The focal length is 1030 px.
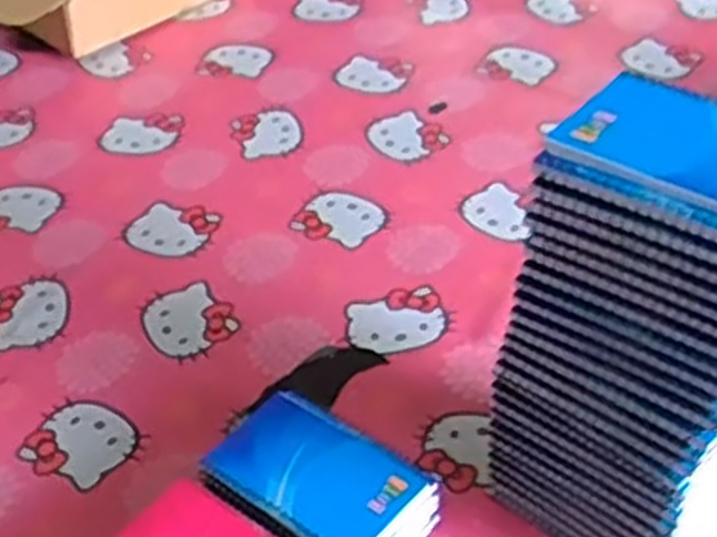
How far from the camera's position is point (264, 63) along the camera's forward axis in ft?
3.922

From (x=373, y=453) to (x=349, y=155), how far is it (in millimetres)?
439

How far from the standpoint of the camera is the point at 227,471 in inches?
26.42

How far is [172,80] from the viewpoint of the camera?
1180mm

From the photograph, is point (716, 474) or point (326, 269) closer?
point (716, 474)

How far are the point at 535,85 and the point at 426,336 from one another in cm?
41.8

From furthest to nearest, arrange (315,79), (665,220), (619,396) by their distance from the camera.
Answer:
(315,79), (619,396), (665,220)

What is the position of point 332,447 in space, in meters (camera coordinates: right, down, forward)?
(-0.018, 0.121, 0.687)

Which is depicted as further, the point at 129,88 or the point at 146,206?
the point at 129,88

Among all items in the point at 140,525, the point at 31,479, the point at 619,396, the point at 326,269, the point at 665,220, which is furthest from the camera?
the point at 326,269

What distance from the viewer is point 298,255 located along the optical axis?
0.923m

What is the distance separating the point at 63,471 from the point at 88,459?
0.065 feet

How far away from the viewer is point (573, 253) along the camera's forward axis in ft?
1.792

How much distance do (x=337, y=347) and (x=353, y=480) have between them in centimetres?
18.9

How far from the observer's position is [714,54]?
1.181 m

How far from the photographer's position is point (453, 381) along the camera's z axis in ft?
2.643

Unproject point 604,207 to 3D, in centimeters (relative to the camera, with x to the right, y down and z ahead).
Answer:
(12.1, -3.0, 51.6)

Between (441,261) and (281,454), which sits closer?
(281,454)

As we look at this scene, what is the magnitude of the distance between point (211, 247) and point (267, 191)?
0.333 feet

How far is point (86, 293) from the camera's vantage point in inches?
35.38

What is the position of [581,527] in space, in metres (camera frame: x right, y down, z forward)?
(0.143, 0.167, 0.659)

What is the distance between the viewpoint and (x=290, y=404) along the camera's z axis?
72.3cm
